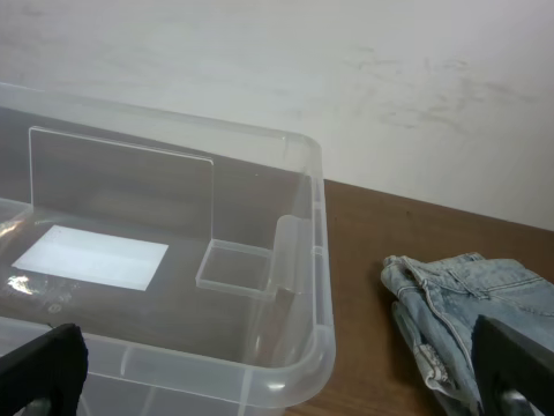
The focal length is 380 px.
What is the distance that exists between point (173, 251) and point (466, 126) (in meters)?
0.458

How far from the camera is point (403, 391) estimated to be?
0.962 feet

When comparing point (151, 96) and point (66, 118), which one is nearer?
point (66, 118)

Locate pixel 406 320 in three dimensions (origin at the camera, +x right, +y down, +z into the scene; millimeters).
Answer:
(111, 97, 326)

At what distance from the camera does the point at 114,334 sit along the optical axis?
0.951 ft

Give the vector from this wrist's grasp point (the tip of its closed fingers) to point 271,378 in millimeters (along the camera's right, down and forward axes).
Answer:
(2, 31, 49)

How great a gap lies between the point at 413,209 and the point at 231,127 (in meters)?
0.348

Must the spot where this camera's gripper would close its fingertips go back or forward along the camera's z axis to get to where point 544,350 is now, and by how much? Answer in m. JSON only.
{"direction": "back", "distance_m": 0.019}

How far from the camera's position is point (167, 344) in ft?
0.953

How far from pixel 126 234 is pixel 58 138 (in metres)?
0.121

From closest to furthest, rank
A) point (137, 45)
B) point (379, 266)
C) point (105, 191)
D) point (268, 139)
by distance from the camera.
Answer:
point (268, 139), point (105, 191), point (379, 266), point (137, 45)

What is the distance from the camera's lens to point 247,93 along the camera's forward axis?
23.38 inches

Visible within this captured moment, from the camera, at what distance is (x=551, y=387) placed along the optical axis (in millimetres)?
68

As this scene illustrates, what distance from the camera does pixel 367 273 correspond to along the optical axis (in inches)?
16.65

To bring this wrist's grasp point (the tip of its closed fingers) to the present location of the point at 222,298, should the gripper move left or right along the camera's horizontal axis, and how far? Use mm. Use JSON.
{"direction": "left", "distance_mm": 47}

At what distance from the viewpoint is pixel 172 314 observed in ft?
1.044

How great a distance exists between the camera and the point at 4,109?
36.7 centimetres

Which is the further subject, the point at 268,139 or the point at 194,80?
the point at 194,80

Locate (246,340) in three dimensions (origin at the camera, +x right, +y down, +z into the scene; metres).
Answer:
(-0.026, 0.109, 0.309)

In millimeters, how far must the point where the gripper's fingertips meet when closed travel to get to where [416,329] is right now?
254

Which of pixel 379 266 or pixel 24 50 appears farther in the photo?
pixel 24 50

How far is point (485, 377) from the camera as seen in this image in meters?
0.089

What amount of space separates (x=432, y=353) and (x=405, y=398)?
1.60 inches

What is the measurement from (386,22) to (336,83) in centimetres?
10.3

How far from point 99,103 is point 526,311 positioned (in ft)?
1.526

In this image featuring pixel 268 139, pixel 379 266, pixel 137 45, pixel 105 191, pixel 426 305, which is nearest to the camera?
pixel 426 305

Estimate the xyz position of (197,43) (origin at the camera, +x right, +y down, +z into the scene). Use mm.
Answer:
(-122, -253, 569)
